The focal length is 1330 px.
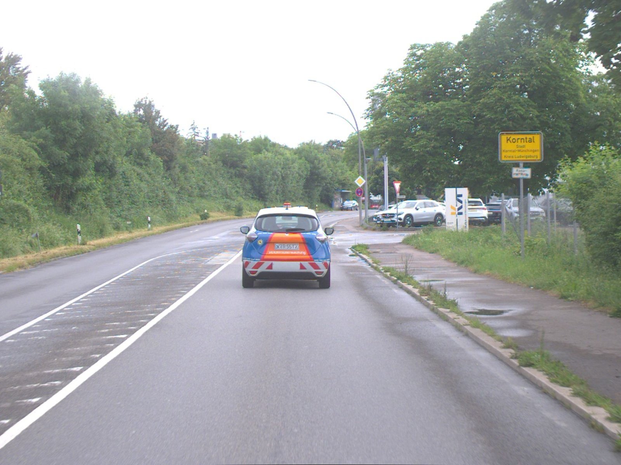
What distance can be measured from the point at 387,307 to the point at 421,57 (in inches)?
1566

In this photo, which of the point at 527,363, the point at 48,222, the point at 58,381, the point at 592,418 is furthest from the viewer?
the point at 48,222

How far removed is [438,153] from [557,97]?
5.30 m

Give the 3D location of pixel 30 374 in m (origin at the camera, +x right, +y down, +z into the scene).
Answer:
(-2.63, 1.33, 12.53)

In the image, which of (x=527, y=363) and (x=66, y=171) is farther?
(x=66, y=171)

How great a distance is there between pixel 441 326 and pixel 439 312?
7.27 feet

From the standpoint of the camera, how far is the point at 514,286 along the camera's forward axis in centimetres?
2437

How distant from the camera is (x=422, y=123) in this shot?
181 ft

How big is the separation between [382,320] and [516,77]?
41.5 meters

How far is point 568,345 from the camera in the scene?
14.2m

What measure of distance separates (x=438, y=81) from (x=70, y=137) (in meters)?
22.1

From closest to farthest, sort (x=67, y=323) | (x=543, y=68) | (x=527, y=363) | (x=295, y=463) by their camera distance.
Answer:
(x=295, y=463) < (x=527, y=363) < (x=67, y=323) < (x=543, y=68)

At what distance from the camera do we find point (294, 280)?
2463cm

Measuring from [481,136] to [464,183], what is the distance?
4.01 meters

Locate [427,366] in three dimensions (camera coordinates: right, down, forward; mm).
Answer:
(1133, 1299, 12912)

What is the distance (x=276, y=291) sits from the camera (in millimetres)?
24369

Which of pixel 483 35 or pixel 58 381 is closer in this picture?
pixel 58 381

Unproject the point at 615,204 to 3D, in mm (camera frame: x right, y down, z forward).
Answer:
(5513, -509, 24020)

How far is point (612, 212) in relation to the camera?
24.2 m

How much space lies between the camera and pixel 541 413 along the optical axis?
32.8 feet

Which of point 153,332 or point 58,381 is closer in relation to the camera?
point 58,381

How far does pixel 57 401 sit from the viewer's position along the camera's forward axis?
34.7ft

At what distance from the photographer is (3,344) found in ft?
50.6
